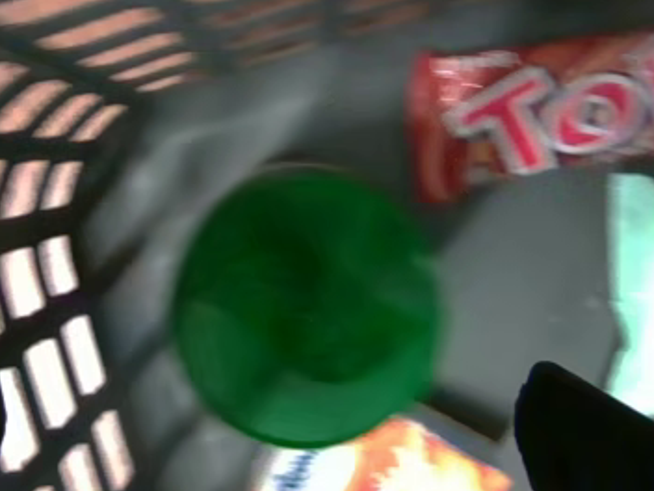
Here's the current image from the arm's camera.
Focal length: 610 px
left/right shift for the green lid at pixel (307, 317):
0.013 m right.
fingers to the green lid at pixel (307, 317) forward along the gripper's axis:
0.039 m.
